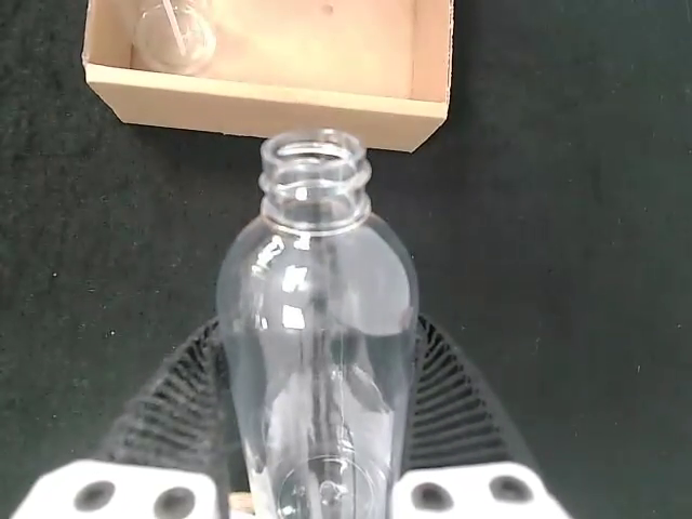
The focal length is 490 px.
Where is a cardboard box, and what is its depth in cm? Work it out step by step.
Position in the image: (258, 106)
Endpoints: (85, 76), (451, 76)
Apparent span = 451 - 85 = 366 px
Actual span: about 15.1 cm
Depth = focal length * actual span / apparent span = 490 * 15.1 / 366 = 20.2 cm
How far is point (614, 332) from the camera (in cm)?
27.4
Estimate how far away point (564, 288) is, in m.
0.27
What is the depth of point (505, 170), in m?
0.27
